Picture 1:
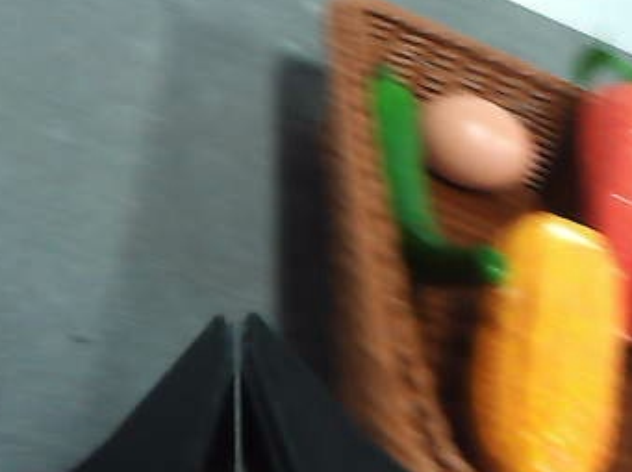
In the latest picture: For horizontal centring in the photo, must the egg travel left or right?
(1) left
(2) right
(1)
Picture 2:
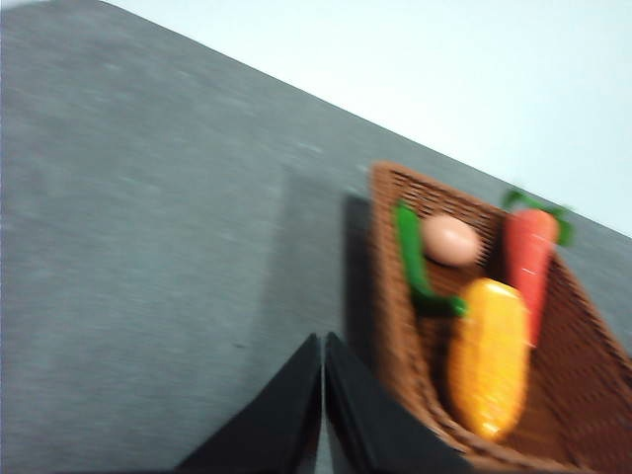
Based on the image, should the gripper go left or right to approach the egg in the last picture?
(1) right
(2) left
(1)
